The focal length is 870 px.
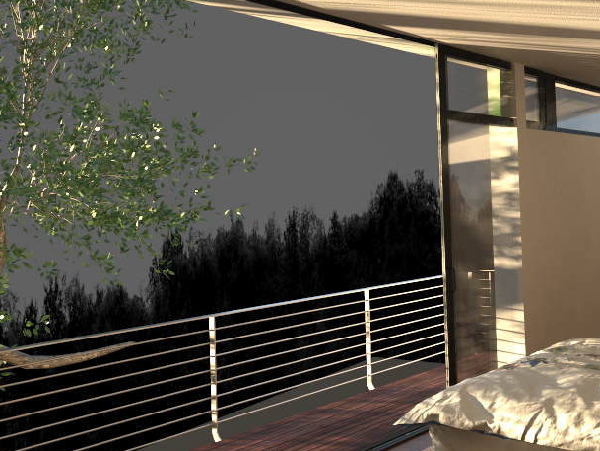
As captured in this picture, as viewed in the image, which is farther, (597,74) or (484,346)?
(597,74)

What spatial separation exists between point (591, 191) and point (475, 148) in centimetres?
211

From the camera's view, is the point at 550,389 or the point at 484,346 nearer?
the point at 550,389

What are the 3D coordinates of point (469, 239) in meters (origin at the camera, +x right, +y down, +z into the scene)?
(1.17, 0.10, 5.94)

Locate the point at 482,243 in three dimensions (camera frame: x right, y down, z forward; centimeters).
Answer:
(129, 13, 608)

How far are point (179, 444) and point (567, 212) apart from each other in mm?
28303

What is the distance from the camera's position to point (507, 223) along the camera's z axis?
6.39 m

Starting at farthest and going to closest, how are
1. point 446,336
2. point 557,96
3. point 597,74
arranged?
point 557,96
point 597,74
point 446,336

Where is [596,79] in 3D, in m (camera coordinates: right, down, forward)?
(2.53, -1.24, 7.20)

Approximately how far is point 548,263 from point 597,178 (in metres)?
1.35

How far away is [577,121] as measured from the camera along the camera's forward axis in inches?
300

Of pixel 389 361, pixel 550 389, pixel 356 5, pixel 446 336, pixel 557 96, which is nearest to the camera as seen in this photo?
pixel 550 389

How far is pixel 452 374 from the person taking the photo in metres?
5.73

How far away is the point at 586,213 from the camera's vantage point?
7.51 meters

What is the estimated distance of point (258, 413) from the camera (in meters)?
36.6

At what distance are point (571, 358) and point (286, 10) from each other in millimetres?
2368

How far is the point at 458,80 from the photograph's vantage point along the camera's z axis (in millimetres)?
5861

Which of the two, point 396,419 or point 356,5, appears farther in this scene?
point 396,419

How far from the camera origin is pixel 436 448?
3.93 m

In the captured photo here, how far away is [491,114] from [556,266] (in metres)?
1.54

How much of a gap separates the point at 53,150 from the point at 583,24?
469 cm

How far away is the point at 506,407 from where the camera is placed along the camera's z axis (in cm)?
377

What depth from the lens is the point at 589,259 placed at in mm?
7536
